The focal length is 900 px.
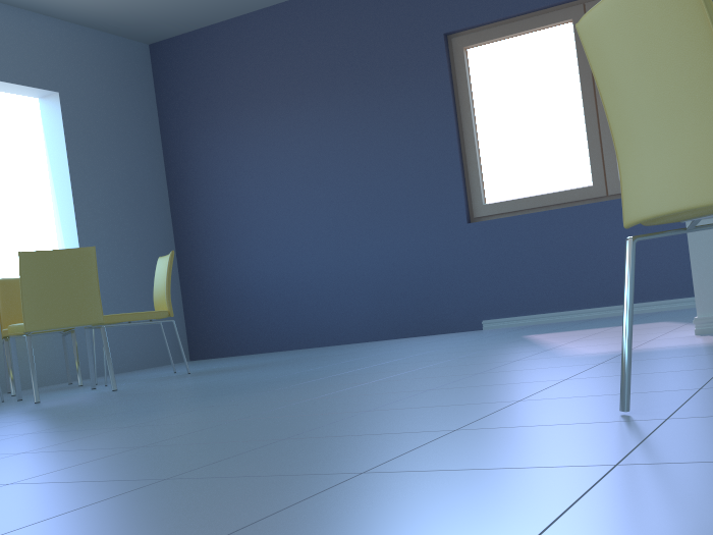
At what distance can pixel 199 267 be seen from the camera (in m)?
7.10

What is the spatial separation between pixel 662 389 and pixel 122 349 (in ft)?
17.3

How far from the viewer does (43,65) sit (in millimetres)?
6333

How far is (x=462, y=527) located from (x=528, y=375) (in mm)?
1596

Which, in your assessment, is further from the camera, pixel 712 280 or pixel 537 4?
pixel 537 4

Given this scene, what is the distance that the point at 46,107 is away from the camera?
6.48 metres

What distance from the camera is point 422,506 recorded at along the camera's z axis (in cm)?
108

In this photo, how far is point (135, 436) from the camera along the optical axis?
7.45 ft

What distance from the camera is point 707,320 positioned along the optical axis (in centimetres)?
314

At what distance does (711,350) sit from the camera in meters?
2.55

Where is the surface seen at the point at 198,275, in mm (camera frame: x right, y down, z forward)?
(-1226, 67, 7110)

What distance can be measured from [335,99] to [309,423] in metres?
4.65

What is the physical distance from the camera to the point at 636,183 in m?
1.53

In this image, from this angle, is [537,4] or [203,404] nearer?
[203,404]

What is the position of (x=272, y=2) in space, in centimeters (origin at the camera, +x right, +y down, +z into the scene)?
(-60, -190, 664)

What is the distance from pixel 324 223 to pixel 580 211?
1872mm

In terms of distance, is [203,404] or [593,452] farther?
[203,404]

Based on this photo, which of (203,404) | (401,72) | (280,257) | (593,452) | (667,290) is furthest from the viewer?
(280,257)

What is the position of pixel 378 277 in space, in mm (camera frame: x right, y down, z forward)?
(155, 72, 6322)

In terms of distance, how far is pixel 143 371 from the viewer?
6.35 metres

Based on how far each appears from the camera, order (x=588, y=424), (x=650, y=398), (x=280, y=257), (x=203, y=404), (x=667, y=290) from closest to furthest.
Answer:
(x=588, y=424) → (x=650, y=398) → (x=203, y=404) → (x=667, y=290) → (x=280, y=257)

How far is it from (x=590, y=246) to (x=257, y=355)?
256 cm

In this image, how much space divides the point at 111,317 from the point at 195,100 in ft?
8.59
